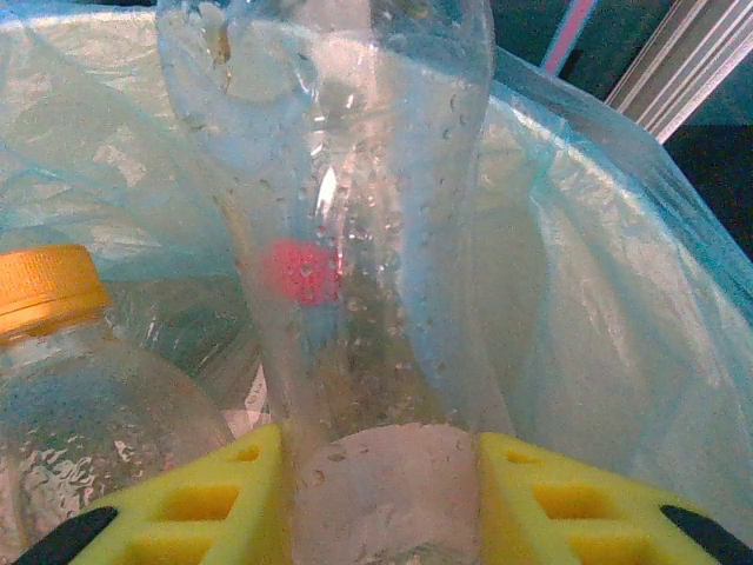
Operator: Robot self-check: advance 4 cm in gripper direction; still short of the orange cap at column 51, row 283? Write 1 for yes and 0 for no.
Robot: 0
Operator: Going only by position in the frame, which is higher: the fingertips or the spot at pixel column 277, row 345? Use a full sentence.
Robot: The spot at pixel column 277, row 345 is higher in the frame.
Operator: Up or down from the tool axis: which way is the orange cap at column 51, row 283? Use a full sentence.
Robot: For pointing at the orange cap at column 51, row 283, the required vertical shift in the end effector's frame is up.
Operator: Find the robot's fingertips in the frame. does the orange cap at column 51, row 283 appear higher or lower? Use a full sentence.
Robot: In the frame, the orange cap at column 51, row 283 appears higher than the robot's fingertips.
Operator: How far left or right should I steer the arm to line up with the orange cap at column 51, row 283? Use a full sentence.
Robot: The TCP must translate sideways to align with the orange cap at column 51, row 283, by 7.4 cm left.
